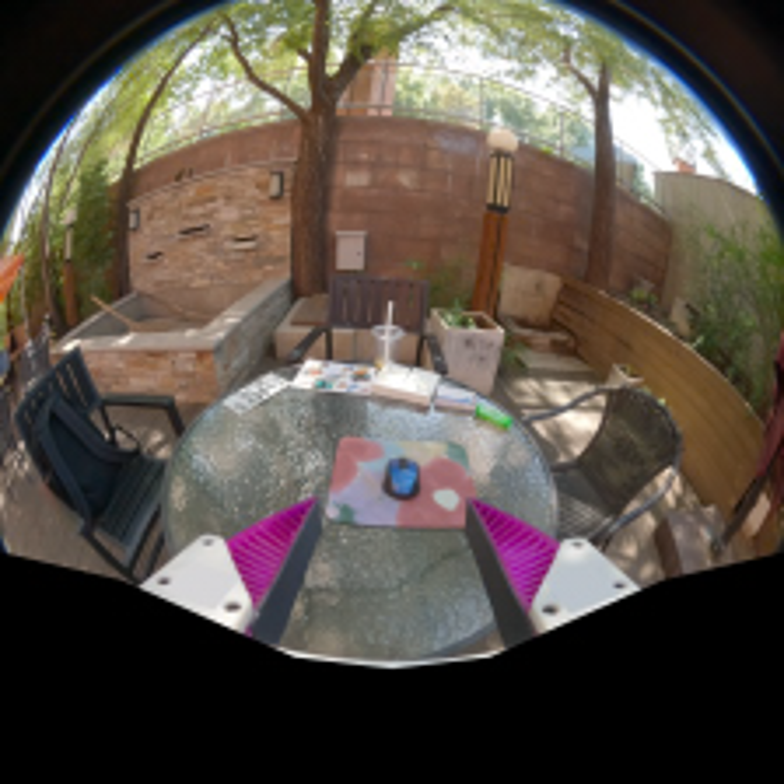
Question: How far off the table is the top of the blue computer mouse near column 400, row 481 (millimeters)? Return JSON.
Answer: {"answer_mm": 40}

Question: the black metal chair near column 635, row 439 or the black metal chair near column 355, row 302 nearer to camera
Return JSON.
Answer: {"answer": "black metal chair near column 635, row 439"}

